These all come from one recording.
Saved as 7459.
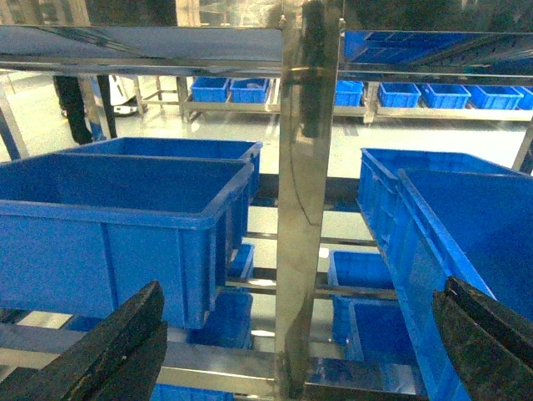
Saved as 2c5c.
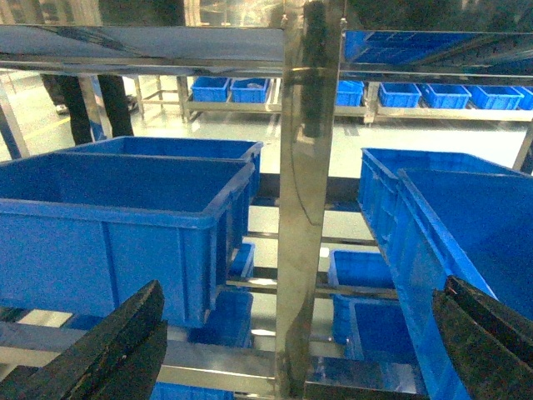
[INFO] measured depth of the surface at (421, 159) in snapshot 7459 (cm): 103
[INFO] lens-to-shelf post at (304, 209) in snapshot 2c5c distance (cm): 29
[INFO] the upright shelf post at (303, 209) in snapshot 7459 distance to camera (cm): 29
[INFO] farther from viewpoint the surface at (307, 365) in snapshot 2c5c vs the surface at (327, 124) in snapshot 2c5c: surface at (307, 365) in snapshot 2c5c
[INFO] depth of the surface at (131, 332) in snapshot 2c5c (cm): 8
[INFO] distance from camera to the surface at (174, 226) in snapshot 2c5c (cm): 39
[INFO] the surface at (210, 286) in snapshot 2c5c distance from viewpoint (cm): 46
